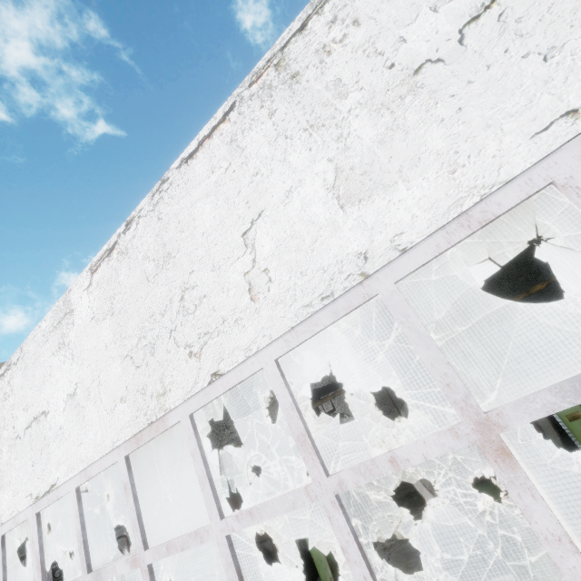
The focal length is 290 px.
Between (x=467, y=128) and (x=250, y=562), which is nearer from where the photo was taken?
(x=467, y=128)

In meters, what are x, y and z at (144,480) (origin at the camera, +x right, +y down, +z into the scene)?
(-7.23, 9.43, 14.41)

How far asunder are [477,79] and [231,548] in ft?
14.7

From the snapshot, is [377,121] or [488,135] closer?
[488,135]

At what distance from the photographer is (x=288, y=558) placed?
30.2 feet

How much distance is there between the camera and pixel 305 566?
401 inches

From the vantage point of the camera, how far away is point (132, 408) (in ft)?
12.1

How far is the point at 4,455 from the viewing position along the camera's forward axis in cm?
545

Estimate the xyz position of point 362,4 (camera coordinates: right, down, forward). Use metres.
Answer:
(0.67, -2.65, 2.69)

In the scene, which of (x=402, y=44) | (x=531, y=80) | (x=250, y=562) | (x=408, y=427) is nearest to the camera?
(x=531, y=80)

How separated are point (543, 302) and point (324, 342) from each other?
40.4 feet

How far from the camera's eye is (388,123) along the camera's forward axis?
7.93 feet

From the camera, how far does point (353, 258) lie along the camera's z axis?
2432 millimetres

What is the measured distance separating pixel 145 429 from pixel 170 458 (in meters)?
15.3

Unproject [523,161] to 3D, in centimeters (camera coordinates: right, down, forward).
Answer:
(154, -85, 192)

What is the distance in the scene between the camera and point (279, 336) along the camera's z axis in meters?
2.71

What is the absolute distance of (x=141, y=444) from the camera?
3564mm

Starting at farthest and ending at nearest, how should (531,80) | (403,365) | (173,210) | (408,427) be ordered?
(403,365)
(408,427)
(173,210)
(531,80)

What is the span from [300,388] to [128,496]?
64.9 feet

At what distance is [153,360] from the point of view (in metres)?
3.58

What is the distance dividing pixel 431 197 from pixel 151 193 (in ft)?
11.8

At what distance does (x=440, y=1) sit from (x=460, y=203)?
1.71m

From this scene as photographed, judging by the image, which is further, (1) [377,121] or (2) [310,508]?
(2) [310,508]
